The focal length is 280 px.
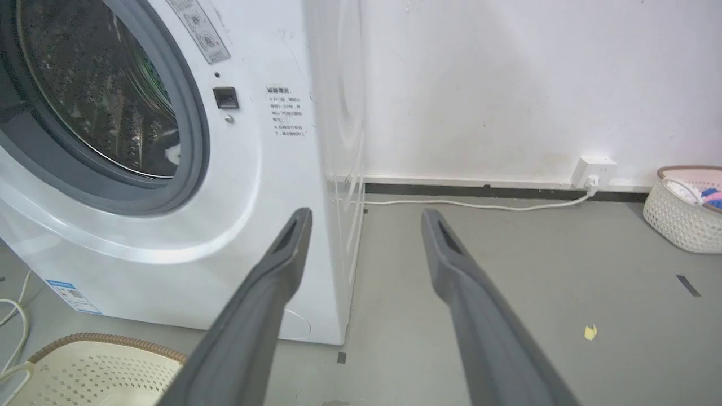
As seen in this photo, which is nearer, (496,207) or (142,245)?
(142,245)

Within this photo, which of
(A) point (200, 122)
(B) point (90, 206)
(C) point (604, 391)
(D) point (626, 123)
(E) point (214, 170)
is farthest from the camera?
(D) point (626, 123)

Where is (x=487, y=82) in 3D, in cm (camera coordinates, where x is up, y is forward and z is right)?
(30.6, 70.8, 33.3)

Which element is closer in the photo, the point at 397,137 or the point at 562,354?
the point at 562,354

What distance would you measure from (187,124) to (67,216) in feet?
1.04

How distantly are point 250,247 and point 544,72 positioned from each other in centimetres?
78.6

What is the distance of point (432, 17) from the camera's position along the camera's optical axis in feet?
2.10

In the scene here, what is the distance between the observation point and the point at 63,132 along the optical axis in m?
0.41

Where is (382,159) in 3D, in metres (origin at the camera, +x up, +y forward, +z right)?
(0.128, 0.879, 0.076)

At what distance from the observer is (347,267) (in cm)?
52.2

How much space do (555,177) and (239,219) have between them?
90.3 cm

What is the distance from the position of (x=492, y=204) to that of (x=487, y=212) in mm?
39

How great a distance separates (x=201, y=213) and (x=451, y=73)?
0.66 metres

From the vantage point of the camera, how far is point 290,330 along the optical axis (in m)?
0.50

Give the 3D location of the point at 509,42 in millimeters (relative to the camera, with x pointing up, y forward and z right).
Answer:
(380, 649, 363)

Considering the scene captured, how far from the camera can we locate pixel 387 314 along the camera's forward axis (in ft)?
1.97

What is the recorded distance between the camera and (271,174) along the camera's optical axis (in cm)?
30.2

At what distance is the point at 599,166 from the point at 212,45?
99.9 centimetres

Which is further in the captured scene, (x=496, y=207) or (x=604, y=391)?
(x=496, y=207)

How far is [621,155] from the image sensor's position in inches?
30.68

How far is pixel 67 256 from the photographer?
454 millimetres

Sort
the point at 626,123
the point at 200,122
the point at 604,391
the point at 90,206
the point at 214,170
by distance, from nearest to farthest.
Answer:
the point at 200,122 < the point at 214,170 < the point at 90,206 < the point at 604,391 < the point at 626,123

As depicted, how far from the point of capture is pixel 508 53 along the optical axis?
2.174 ft
